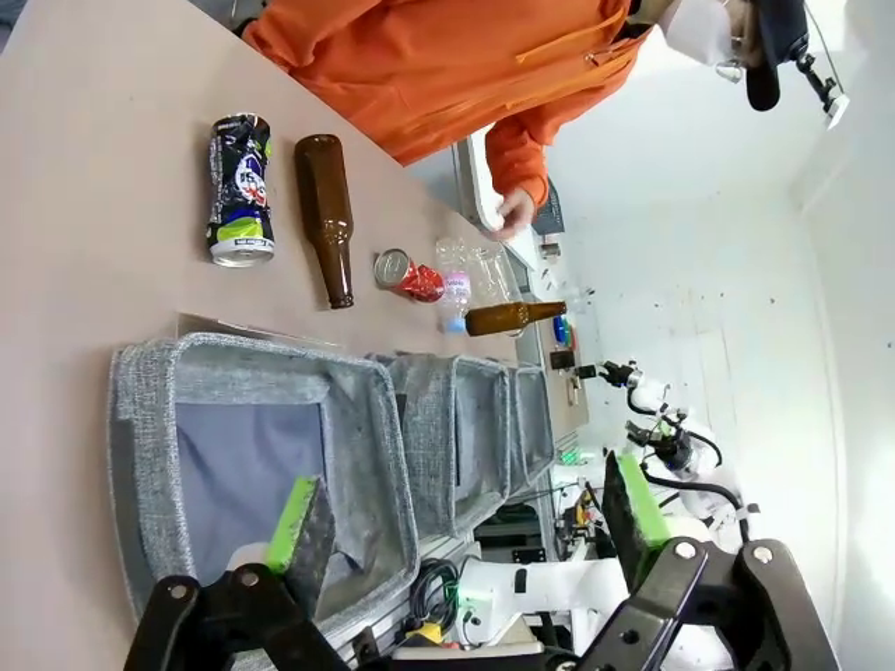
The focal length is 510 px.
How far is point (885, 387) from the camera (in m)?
2.150
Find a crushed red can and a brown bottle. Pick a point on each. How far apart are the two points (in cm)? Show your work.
Crushed red can: at (396, 271), depth ~ 66.5 cm
Brown bottle: at (327, 217), depth ~ 51.5 cm
Gap in the image plane ~ 7.0 cm
Depth gap = 66.5 - 51.5 = 15.0 cm
Total distance = sqrt(gap in the image plane**2 + depth gap**2) = sqrt(7.0**2 + 15.0**2) = 16.6 cm
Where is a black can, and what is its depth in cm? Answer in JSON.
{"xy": [241, 231], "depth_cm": 38.7}
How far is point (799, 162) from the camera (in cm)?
266.6
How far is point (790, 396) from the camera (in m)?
3.117
